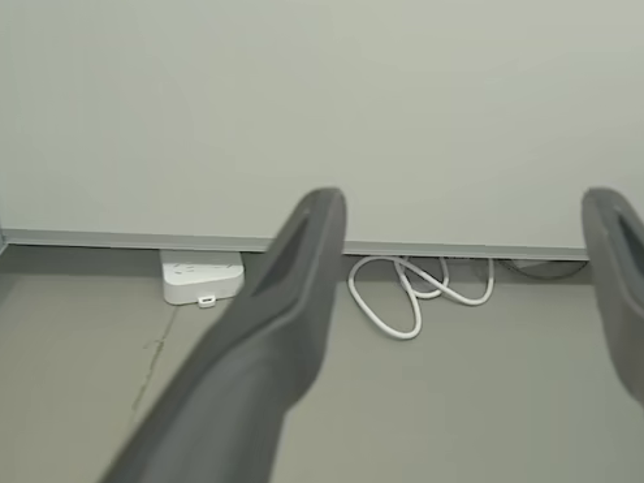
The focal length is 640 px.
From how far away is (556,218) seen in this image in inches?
31.11

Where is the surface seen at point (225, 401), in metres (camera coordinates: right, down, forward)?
(-0.010, 0.017, 0.077)

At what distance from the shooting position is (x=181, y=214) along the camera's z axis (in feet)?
2.651

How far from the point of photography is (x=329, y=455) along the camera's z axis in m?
0.676

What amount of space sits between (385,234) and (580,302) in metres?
0.292

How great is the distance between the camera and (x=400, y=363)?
770mm

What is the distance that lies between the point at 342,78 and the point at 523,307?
0.394m

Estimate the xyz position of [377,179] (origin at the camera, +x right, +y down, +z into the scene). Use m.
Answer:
(0.068, -0.074, 0.766)

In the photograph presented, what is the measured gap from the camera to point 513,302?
0.848 metres

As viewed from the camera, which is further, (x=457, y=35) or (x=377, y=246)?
(x=377, y=246)

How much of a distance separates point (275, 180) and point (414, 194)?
0.164 metres

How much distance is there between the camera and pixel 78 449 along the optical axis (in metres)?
0.690

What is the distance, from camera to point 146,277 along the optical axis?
2.911 feet

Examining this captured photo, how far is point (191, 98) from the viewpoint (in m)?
0.716

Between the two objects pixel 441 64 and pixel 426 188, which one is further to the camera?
pixel 426 188

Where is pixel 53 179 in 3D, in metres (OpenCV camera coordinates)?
(-0.286, -0.072, 0.786)

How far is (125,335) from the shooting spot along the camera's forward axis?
80.7 centimetres

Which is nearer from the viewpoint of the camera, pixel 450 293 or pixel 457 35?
pixel 457 35

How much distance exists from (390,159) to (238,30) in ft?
0.719

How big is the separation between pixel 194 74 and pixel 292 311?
650 mm

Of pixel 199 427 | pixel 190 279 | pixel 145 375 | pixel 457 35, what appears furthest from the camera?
pixel 190 279

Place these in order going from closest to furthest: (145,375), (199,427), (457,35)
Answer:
(199,427), (457,35), (145,375)
